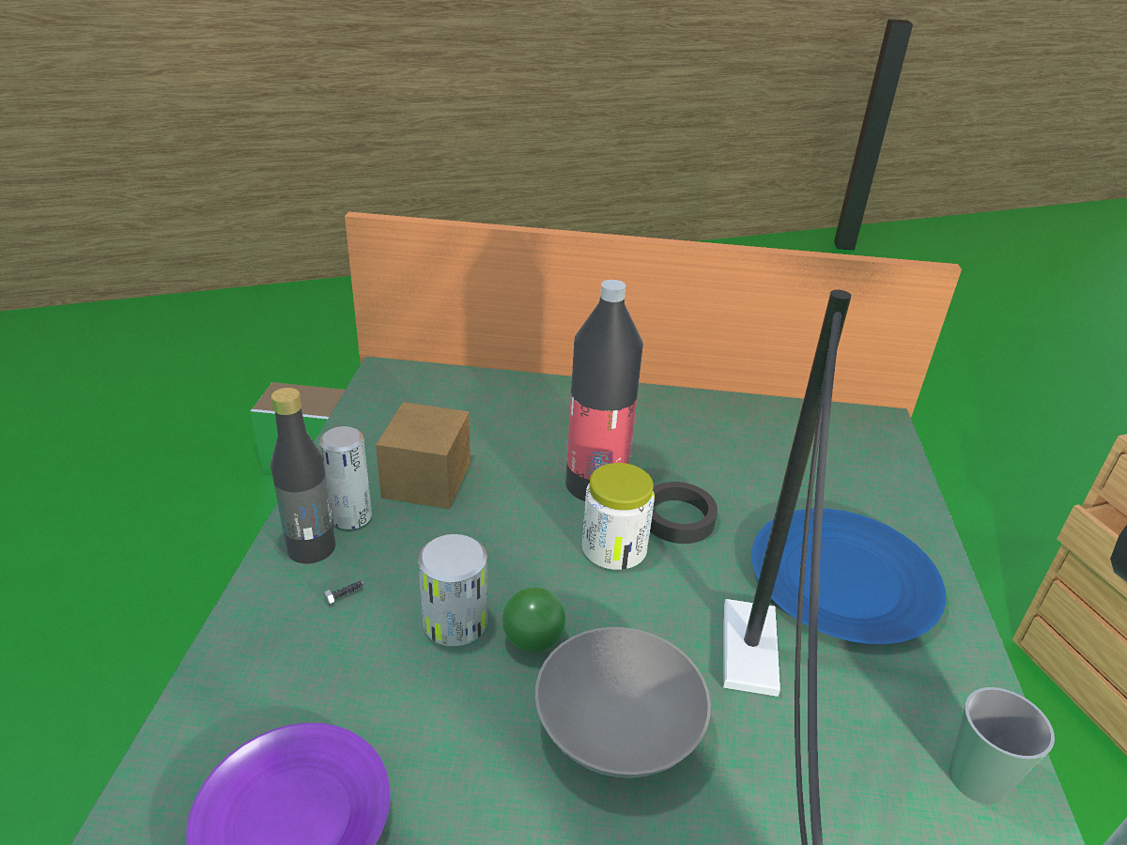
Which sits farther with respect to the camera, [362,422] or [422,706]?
[362,422]

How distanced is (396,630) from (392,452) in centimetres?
24.6

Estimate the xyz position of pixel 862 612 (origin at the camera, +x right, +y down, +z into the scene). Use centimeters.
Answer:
(36.1, 23.0, 101.6)

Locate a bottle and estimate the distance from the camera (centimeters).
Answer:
(603, 389), 106.0 centimeters

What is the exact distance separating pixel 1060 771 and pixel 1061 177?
348.5 cm

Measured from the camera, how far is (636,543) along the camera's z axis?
3.403 feet

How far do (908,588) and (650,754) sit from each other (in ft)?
1.38

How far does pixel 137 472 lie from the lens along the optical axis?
7.117ft

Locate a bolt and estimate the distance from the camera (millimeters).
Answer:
[342, 591], 996 millimeters

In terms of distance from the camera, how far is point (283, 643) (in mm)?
943

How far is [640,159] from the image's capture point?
330.7 centimetres

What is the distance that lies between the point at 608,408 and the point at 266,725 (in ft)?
1.75

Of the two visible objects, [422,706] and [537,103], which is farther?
[537,103]

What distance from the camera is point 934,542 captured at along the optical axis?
1133 mm

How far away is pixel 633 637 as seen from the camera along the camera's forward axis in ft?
3.01

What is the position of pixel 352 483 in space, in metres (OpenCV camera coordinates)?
(-0.264, 0.077, 1.056)

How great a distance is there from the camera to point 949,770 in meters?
0.85

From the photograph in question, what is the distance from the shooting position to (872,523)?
1.14 metres

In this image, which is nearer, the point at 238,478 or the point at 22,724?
the point at 22,724
